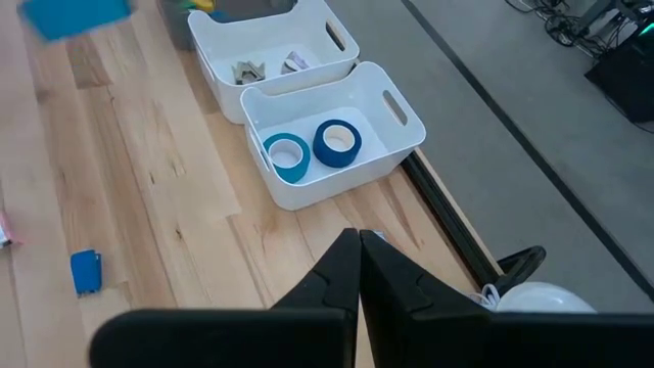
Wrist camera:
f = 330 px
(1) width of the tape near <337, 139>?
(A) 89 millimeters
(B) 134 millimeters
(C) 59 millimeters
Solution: C
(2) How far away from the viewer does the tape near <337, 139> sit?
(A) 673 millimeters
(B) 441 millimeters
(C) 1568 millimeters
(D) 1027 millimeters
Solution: B
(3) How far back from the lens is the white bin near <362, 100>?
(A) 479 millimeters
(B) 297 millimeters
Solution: A
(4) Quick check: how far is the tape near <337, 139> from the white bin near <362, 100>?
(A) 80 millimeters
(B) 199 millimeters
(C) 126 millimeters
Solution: A
